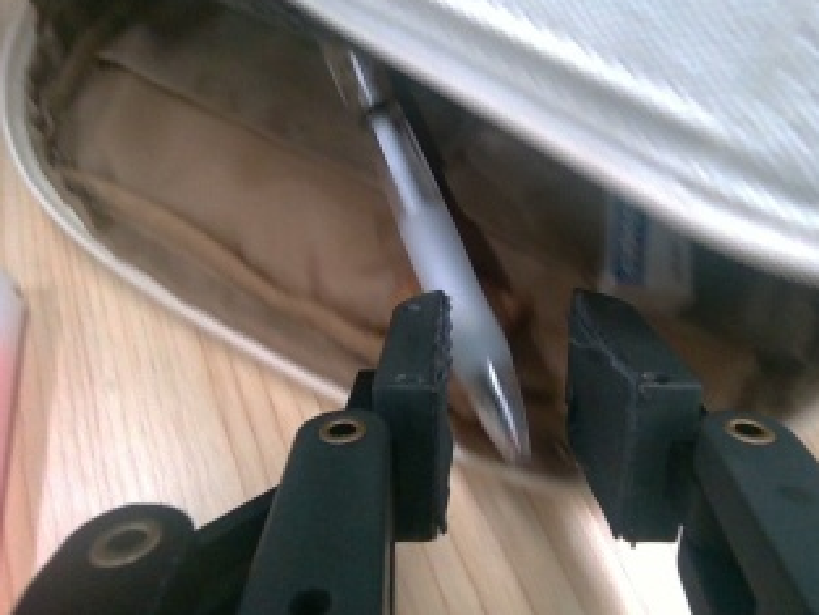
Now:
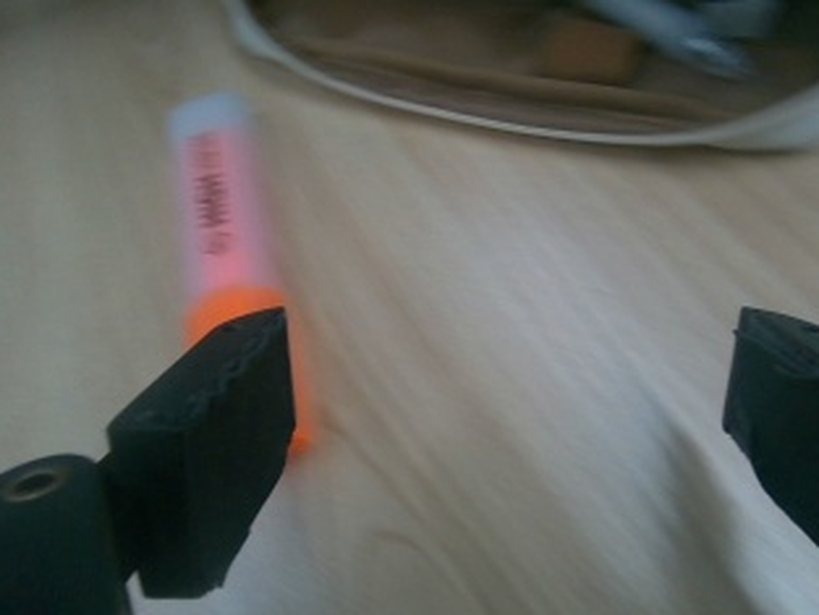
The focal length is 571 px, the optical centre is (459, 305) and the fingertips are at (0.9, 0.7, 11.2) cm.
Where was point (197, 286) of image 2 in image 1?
out of view
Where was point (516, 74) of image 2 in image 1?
[345, 321]
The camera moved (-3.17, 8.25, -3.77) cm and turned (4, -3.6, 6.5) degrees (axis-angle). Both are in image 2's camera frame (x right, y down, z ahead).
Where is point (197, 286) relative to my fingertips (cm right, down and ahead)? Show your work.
In image 1: out of view, so can't triangulate
Estimated depth ~ 14.3 cm
Right of the camera = (x - centre x) * depth / focal length = (197 - 459) * 14.3 / 571 = -6.6 cm
Down from the camera = (y - centre y) * depth / focal length = (286 - 305) * 14.3 / 571 = -0.5 cm
Offset = (right, down, depth) - fingertips = (-6.6, -0.5, 14.3) - (0.9, 0.7, 11.2) = (-7.5, -1.2, 3.1) cm
Would the fingertips close on that exact spot? no
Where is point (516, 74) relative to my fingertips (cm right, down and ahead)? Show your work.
In image 1: (345, 321)
Lens distortion: small
With the camera's turn undone = (345, 321) rotated by (-4, 3.6, -6.5) degrees = (386, 371)
Shift in y = 371 - 74 = 297 px
Pixels from centre = 371 - 305 = 66 px
Depth = (focal length * move down - pixels from centre * move ahead) / shift = (571 * 8.25 - 66 * (-3.77)) / 297 = (4710.75 - (-248.82)) / 297 = 4959.57 / 297 = 16.7 cm
Right of the camera = (x - centre x) * depth / focal length = (516 - 459) * 16.7 / 571 = 1.7 cm
Down from the camera = (y - centre y) * depth / focal length = (74 - 305) * 16.7 / 571 = -6.8 cm
Offset = (right, down, depth) - fingertips = (1.7, -6.8, 16.7) - (0.9, 0.7, 11.2) = (0.8, -7.5, 5.5) cm
Would the fingertips close on that exact spot? no
